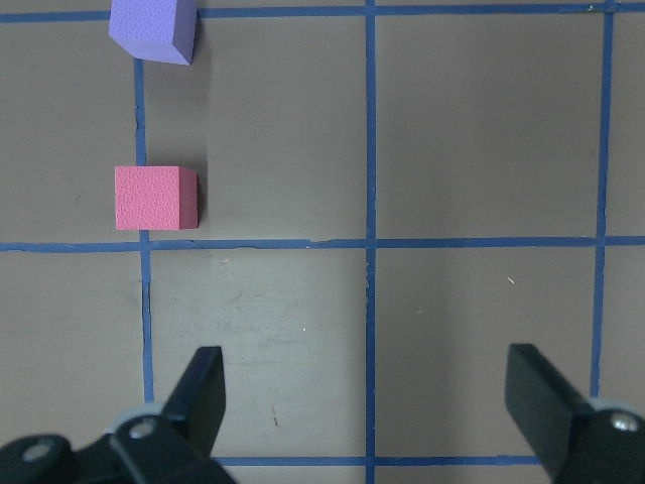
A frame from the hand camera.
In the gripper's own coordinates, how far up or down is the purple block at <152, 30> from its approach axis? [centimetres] Up: 17 centimetres.
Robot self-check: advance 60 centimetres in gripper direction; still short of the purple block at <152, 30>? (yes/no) No.
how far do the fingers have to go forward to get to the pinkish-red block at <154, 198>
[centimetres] 29 centimetres.
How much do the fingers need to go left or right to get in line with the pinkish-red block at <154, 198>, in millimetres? Left: 182 millimetres.
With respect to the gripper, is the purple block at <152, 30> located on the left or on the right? Left.
